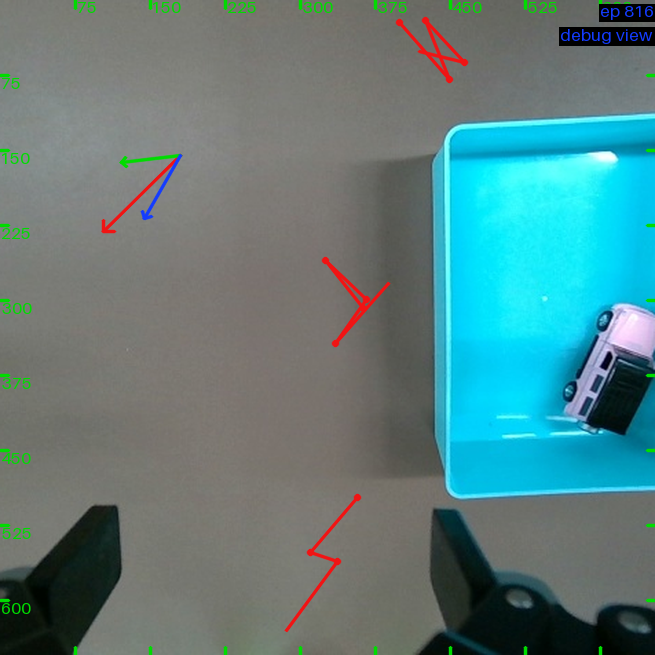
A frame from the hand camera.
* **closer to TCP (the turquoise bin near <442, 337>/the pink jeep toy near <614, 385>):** The turquoise bin.
